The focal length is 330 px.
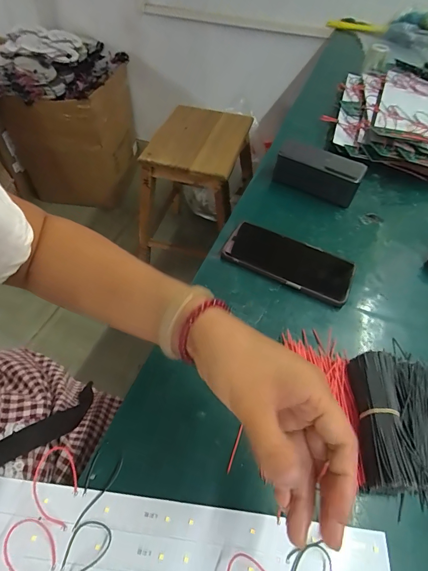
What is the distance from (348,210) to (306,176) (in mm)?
83

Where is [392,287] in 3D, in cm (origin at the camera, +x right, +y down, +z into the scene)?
(22.5, 0.2, 42.3)

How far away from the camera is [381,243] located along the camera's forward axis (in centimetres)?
46.5

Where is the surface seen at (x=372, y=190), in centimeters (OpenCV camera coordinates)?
(25.9, -15.5, 54.6)

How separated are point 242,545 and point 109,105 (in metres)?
1.45

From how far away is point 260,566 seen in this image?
0.25m

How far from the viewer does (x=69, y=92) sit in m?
1.19

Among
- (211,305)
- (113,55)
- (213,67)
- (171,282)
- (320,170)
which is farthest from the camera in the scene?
(113,55)

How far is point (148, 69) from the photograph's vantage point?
136.7 centimetres

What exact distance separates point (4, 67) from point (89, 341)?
0.91m

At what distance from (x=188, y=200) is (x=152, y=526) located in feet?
4.36

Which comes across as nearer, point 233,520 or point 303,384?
point 303,384

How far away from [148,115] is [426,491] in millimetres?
1618

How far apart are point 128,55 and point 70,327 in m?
1.12

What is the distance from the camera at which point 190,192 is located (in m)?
1.43

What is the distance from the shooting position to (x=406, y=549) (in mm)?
264

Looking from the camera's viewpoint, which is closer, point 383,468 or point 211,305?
point 211,305

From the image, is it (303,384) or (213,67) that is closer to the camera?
(303,384)

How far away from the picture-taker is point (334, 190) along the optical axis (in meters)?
0.50

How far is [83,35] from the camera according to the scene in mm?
1366

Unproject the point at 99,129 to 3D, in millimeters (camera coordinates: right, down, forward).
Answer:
(-447, -610, 1305)

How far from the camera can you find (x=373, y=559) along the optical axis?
255mm

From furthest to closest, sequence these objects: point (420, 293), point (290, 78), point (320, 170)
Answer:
point (290, 78), point (320, 170), point (420, 293)
